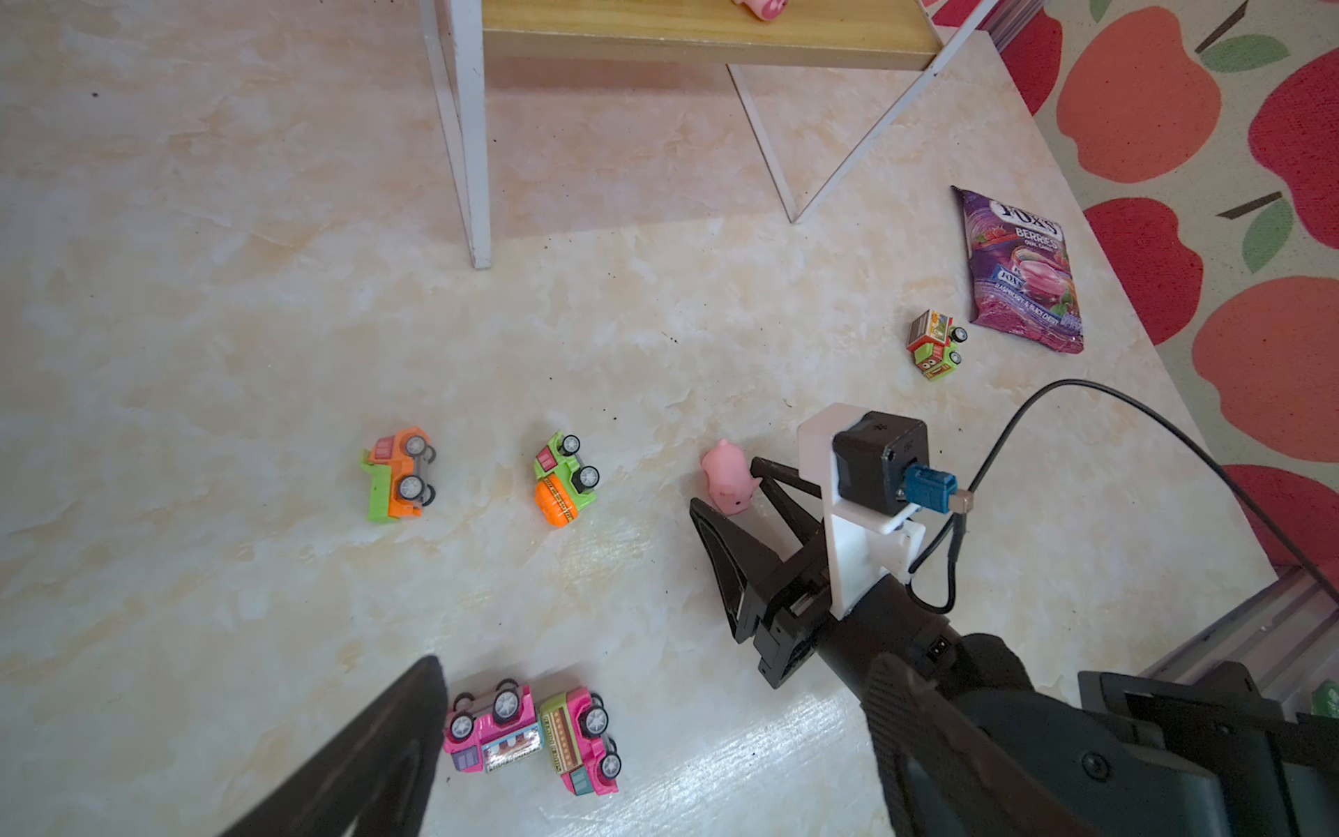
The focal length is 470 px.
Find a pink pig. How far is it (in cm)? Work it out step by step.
Position in the image: (732, 483)
Edge pixels: (710, 450), (747, 508)
Apparent size = √((747 − 710)² + (508 − 450)²) = 69 px
Actual size ≈ 4.6 cm
Depth = focal length × actual size ÷ apparent size = 470 × 4.6 ÷ 69 = 31.3 cm
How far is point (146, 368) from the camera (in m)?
0.26
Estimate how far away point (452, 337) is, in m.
0.32
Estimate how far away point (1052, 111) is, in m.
0.65
